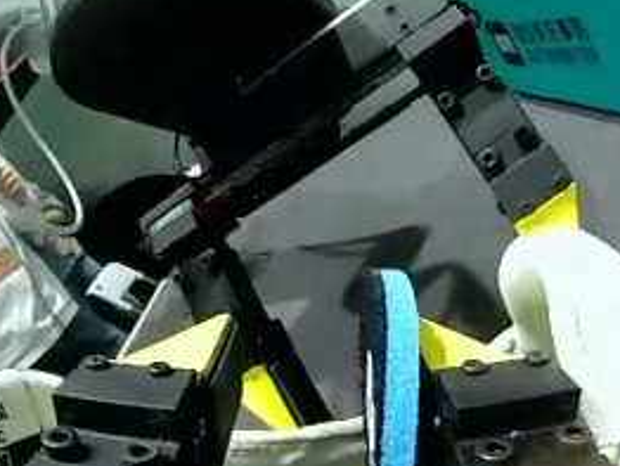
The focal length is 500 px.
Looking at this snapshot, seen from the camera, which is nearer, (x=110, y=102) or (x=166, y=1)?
(x=166, y=1)

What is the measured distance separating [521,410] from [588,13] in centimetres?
32.2

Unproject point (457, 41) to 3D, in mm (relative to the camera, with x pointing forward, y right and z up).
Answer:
(128, 41, 52)

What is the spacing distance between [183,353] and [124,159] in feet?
8.913

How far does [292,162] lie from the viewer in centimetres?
16.8

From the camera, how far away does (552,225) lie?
120mm

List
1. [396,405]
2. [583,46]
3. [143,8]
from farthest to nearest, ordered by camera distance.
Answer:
[583,46], [143,8], [396,405]

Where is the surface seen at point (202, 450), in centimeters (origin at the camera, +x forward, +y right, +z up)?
(8.7, -2.0, -4.2)

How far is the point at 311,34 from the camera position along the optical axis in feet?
0.471

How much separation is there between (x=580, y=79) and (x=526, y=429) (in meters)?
0.385

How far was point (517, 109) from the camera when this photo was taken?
0.418 feet

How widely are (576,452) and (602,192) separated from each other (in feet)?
0.906

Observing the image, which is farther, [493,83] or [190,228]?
[190,228]

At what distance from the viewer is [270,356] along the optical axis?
163mm

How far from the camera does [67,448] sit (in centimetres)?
6.9

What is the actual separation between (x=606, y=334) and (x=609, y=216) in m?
0.226

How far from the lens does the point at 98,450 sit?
0.073m

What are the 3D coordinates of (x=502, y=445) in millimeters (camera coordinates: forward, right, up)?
(69, 29, -34)

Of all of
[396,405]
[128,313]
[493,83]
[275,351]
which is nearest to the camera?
[396,405]

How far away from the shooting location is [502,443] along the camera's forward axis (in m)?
0.069

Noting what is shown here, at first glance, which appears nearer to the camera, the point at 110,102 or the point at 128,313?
the point at 110,102

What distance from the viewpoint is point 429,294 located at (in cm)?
34.2

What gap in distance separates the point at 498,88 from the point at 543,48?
0.334 metres
